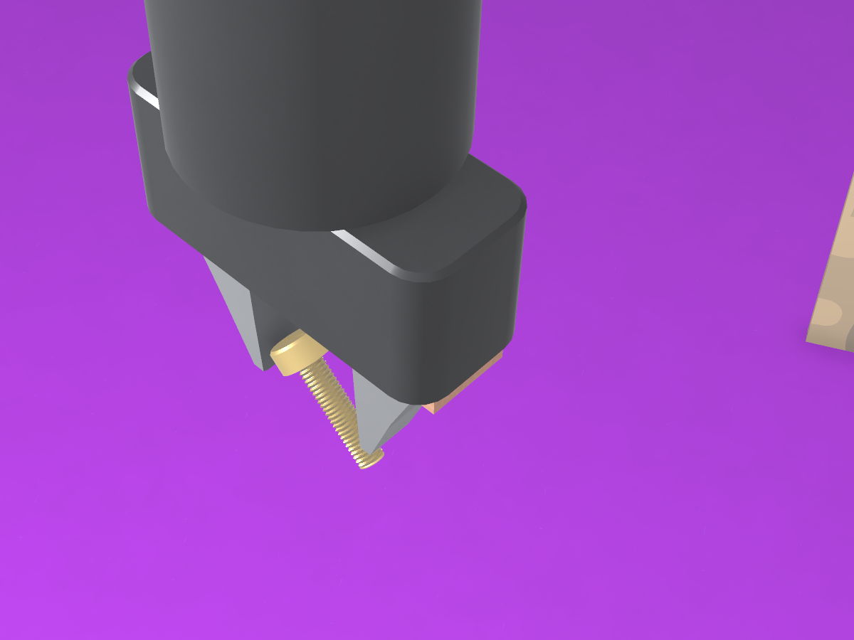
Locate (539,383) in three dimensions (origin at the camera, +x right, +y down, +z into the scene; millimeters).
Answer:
(135, 77, 1826)

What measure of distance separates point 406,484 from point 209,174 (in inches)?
56.69

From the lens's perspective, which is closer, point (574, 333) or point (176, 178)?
point (176, 178)

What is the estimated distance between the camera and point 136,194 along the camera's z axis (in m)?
2.041

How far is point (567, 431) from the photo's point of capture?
1779 mm

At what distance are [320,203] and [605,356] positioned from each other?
1574 mm

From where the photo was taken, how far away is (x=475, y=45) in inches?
11.87

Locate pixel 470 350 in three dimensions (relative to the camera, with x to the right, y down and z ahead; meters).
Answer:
(0.010, 0.007, 0.332)

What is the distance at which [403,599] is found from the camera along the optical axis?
1.628 meters

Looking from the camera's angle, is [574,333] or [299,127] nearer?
[299,127]

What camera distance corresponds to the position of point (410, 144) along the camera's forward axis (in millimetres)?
297

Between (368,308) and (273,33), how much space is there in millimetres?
71

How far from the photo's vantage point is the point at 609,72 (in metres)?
2.216

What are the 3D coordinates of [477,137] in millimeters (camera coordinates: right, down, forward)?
(71, -255, 2120)

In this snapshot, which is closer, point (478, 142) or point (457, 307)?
point (457, 307)

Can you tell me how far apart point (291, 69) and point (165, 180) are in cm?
8.8

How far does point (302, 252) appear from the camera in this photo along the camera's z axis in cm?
32.6

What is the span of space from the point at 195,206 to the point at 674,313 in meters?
1.594

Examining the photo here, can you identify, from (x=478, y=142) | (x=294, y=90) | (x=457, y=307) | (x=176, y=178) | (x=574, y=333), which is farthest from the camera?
(x=478, y=142)

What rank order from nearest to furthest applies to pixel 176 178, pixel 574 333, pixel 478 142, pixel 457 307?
pixel 457 307 → pixel 176 178 → pixel 574 333 → pixel 478 142

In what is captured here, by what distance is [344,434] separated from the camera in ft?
1.313

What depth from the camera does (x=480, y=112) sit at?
2156 mm

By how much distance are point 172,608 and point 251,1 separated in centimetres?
142.3
